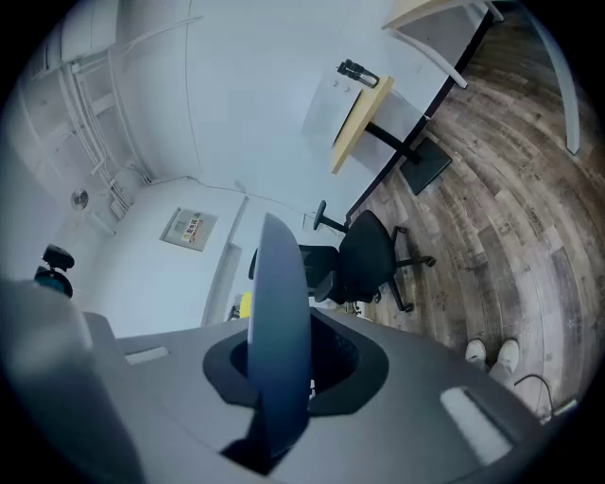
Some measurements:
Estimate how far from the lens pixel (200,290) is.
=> 1178 millimeters
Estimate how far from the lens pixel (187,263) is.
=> 1266 millimeters
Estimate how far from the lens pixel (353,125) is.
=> 636 millimeters
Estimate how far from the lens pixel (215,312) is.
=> 1190 millimeters
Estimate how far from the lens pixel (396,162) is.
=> 1149 millimeters
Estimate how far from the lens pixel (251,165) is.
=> 1507 millimeters
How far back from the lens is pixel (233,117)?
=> 1039 millimeters
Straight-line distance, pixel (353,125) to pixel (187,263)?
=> 1824 millimeters
